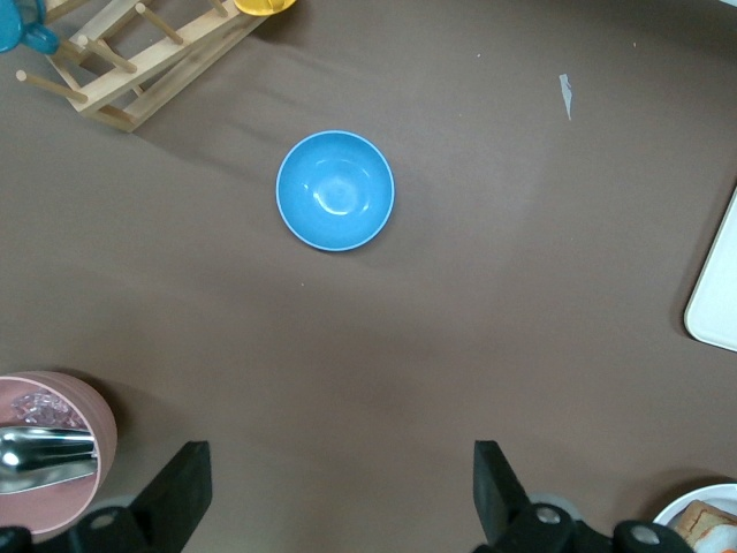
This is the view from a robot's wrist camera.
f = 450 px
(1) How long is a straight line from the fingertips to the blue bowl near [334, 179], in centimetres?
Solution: 41.8
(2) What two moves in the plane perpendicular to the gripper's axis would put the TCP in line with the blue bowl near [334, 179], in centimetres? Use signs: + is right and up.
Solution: -3.6, 15.2
